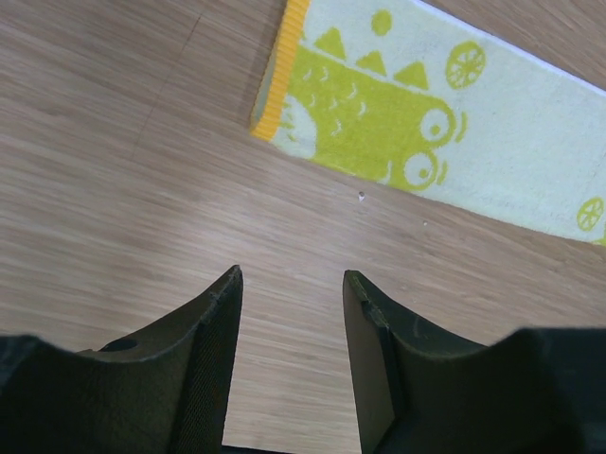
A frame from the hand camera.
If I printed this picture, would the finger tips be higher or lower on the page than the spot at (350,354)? Higher
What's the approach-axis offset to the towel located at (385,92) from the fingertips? 167mm
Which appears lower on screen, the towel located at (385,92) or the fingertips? The fingertips
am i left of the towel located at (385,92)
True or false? True
